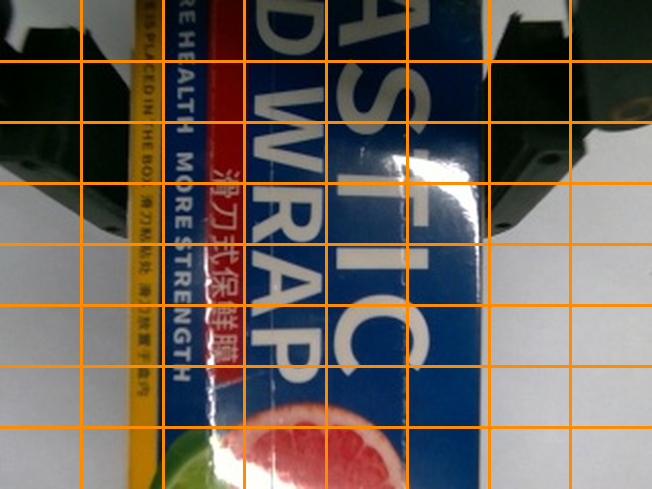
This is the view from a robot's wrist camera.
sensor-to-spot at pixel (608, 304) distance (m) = 0.123
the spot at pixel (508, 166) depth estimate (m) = 0.065
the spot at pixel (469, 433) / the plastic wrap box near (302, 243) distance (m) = 0.038
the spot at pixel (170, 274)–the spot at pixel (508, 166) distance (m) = 0.052
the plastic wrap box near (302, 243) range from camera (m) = 0.063
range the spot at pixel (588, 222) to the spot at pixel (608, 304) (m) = 0.024
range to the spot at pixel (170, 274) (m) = 0.063
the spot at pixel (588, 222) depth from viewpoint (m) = 0.123
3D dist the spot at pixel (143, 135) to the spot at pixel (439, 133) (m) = 0.041
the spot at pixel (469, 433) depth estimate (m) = 0.065
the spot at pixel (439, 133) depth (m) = 0.065
